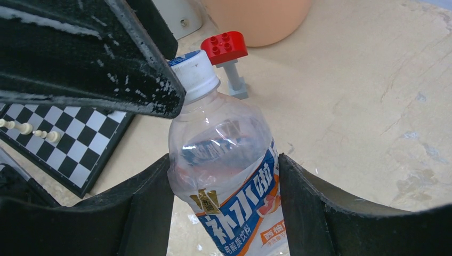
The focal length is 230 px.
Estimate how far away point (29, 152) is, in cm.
48.8
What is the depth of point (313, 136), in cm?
40.4
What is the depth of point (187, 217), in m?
0.41
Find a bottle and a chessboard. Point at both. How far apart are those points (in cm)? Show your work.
Bottle: at (223, 172), depth ≈ 11.7 cm
Chessboard: at (72, 159), depth ≈ 46.1 cm
Difference in the image plane ≈ 31.6 cm
Depth difference = 46.1 - 11.7 = 34.4 cm
Straight-line distance = √(difference in the image plane² + depth difference²) = √(31.6² + 34.4²) = 46.7 cm
